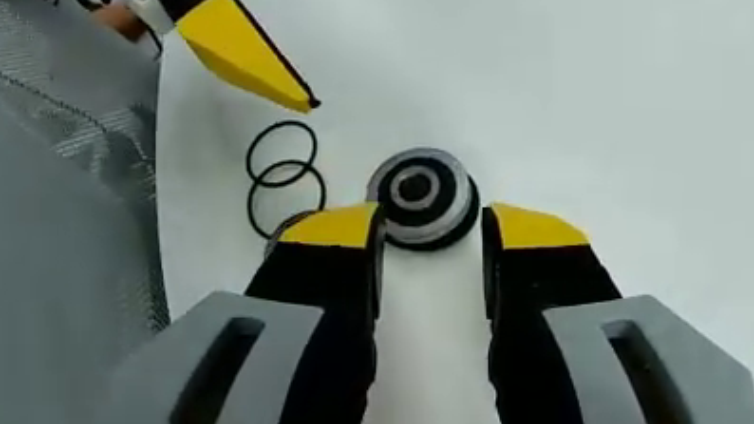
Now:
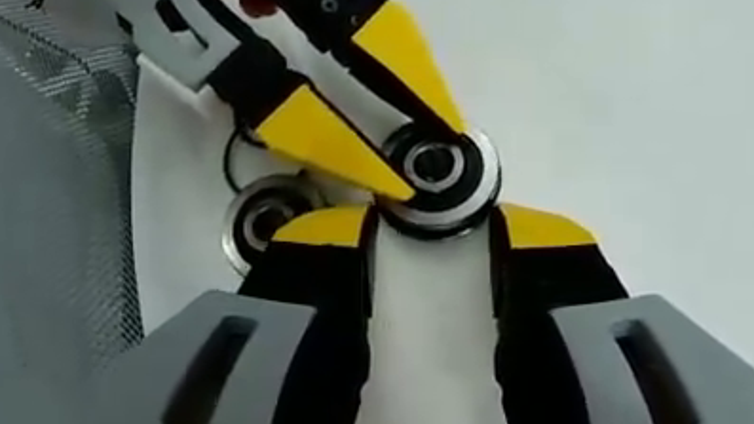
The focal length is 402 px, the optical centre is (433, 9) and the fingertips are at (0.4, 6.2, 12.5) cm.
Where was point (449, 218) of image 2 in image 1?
[431, 231]
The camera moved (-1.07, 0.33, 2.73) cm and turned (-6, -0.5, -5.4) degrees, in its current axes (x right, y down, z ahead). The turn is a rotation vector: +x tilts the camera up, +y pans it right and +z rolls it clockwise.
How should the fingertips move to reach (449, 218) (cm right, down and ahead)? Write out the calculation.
Same point in image 1: (431, 231)
Lens distortion: too large to triangulate
Depth ≈ 10.9 cm
Right of the camera ≈ 0.5 cm
Down from the camera ≈ 6.3 cm
Offset = (right, down, depth) - fingertips = (0.5, 6.3, 10.9) - (0.4, 6.2, 12.5) = (0.1, 0.1, -1.6) cm
Between the fingers? yes
